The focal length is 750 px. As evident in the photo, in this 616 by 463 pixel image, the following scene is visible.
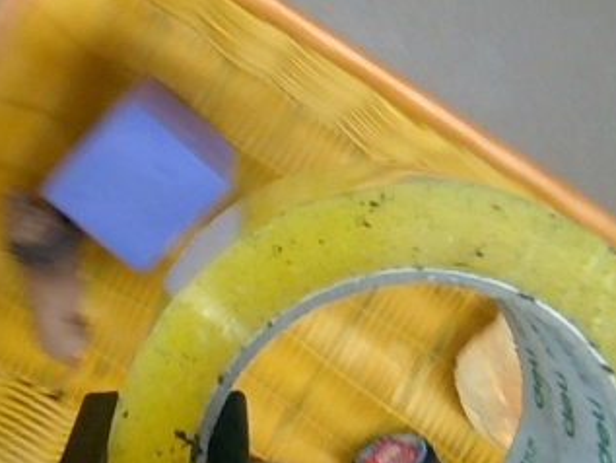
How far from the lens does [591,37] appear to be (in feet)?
1.219

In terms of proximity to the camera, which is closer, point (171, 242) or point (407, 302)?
point (171, 242)

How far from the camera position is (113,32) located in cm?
35.0

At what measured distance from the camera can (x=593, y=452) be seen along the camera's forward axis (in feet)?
0.516

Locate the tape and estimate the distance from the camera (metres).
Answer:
(424, 370), 0.400 metres

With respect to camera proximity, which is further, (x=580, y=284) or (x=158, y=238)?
(x=158, y=238)

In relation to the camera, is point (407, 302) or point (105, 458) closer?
point (105, 458)

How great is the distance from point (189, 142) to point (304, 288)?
216mm

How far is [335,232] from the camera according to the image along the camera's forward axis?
0.435 ft

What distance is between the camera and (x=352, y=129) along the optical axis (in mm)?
344

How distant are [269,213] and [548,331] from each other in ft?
0.189

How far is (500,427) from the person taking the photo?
0.379 meters

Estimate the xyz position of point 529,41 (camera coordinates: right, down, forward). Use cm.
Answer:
(10.6, -9.2, 36.9)

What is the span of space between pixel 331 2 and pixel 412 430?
0.221 meters

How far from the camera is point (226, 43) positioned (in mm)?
335

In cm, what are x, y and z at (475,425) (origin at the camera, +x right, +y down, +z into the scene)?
(8.1, 9.5, 39.7)

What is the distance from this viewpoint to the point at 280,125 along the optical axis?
36.1 centimetres

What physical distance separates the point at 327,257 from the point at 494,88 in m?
0.266
